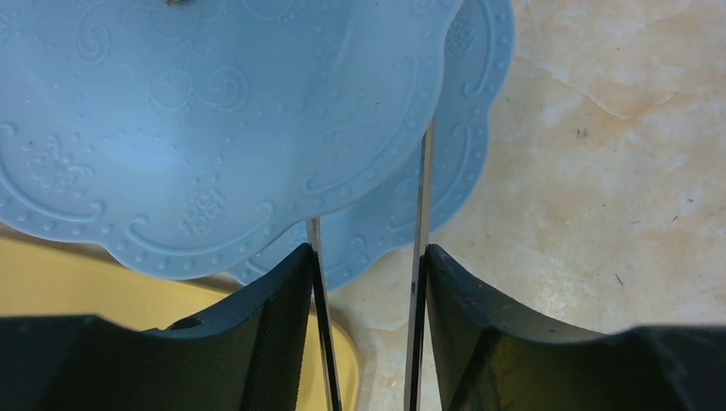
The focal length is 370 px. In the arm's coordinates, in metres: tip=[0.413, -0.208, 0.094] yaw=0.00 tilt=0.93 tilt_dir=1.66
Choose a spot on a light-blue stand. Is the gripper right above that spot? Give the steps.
Light-blue stand: at (214, 128)
Spot straight below the gripper: (381, 246)
Offset right in the picture ~ -0.049 m
Offset up in the picture ~ 0.045 m
Picture right, in the arm's axes = (cos(yaw), sin(yaw)) = (cos(0.00), sin(0.00)) = (1.000, 0.000)
Picture up, in the arm's axes = (-sin(yaw), cos(yaw)) = (0.000, 1.000)
Move = offset right * picture right + offset up * picture up = -0.049 * (1.000, 0.000) + 0.045 * (0.000, 1.000) = (-0.049, 0.045) m
Goal = tip + move = (0.413, -0.208) + (-0.049, 0.045) = (0.364, -0.163) m
Length of the move = sqrt((-0.049)**2 + 0.045**2) = 0.067 m
Lined up (within 0.02 m)? 0.067 >= 0.02, so no
